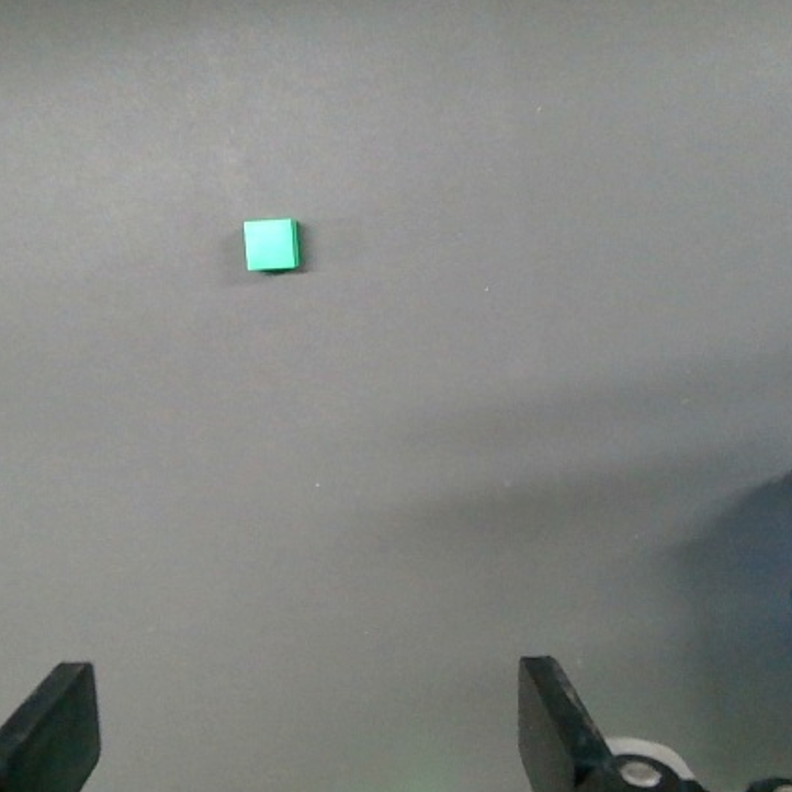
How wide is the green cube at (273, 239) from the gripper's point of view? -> about 4.0 cm
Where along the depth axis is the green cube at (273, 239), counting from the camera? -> about 54.8 cm
